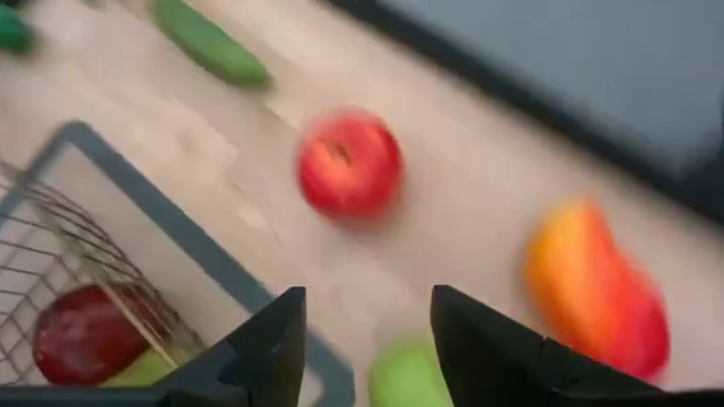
**Sideways bump of the red-orange mango with the gripper: trailing edge is right or left, camera view?
A: left B: right**
A

**If the red-orange mango were pushed a little toward the right edge of the frame, would it get farther from the centre?
A: yes B: no**
A

